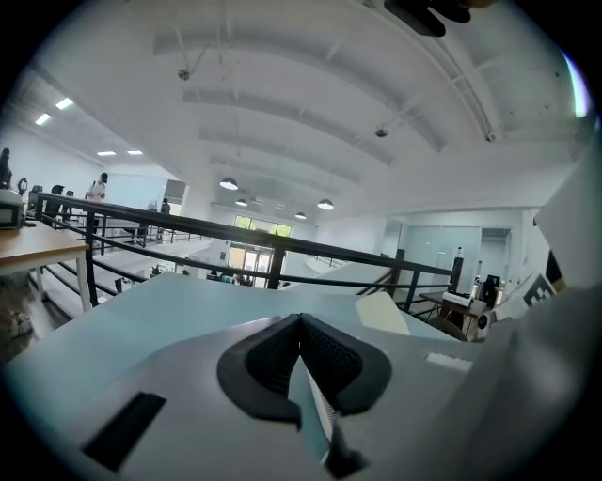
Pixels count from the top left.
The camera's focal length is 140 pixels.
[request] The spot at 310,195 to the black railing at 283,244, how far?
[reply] 633.9 centimeters
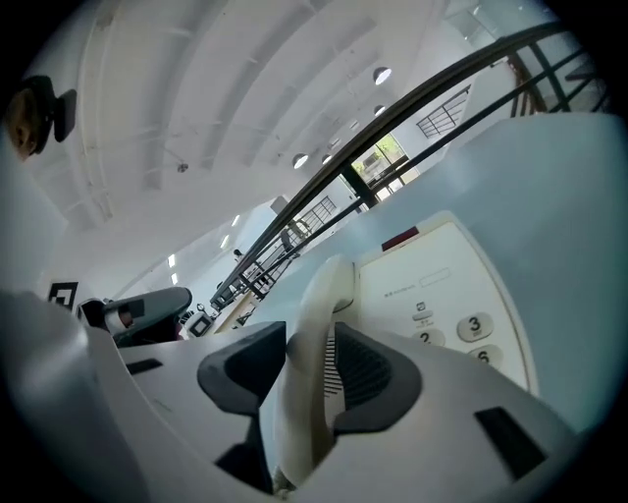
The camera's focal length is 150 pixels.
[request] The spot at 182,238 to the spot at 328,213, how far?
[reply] 600.3 centimeters
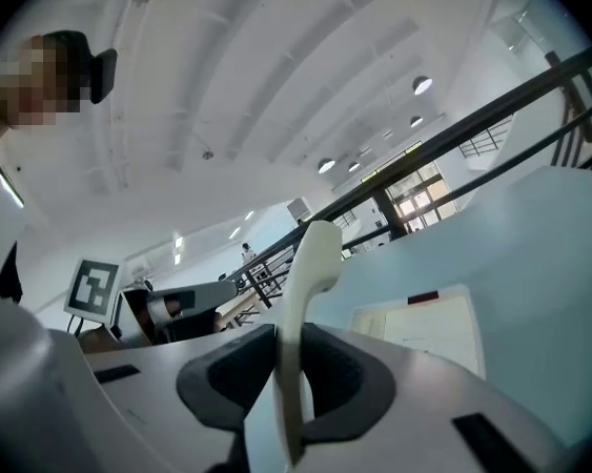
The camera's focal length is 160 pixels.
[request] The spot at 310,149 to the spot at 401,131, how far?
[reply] 364.6 centimeters
